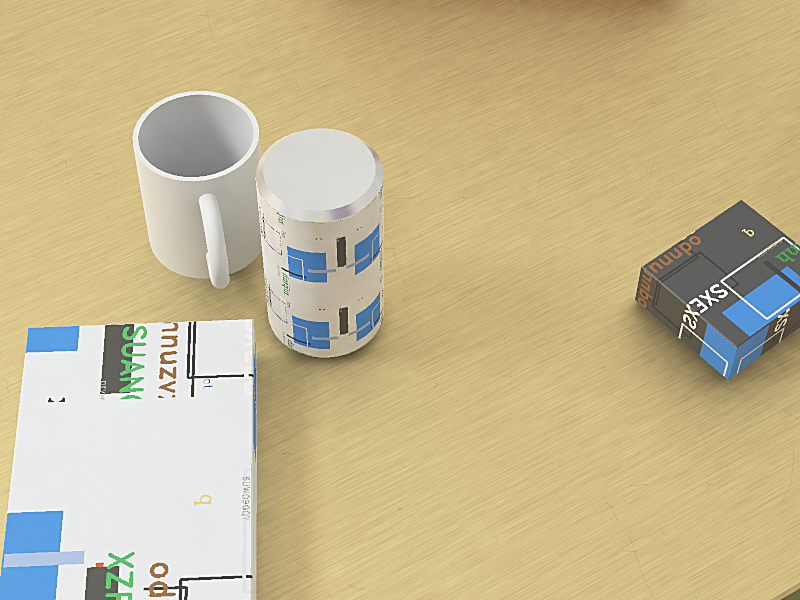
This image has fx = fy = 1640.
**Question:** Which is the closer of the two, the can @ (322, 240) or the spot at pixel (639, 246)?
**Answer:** The can @ (322, 240)

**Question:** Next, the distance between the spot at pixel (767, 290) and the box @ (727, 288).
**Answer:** 0.022 meters

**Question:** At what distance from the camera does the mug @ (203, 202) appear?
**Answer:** 0.896 meters

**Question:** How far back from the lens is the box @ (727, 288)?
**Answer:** 0.914 meters

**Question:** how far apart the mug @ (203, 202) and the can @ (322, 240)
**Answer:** 0.092 meters

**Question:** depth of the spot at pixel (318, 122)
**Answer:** 1.037 meters

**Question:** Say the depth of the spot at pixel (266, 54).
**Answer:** 1.076 meters

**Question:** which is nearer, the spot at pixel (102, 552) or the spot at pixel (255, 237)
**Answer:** The spot at pixel (102, 552)

